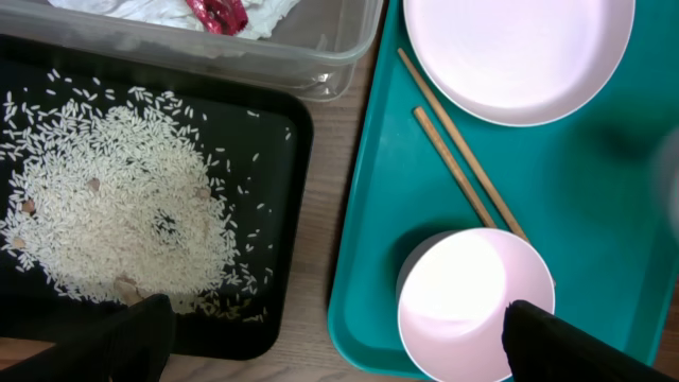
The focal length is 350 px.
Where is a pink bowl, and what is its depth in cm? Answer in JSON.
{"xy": [474, 270], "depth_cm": 28.9}
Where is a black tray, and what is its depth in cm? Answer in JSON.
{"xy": [40, 316], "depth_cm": 24.8}
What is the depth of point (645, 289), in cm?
31.8
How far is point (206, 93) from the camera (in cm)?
25.2
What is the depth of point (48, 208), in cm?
24.9
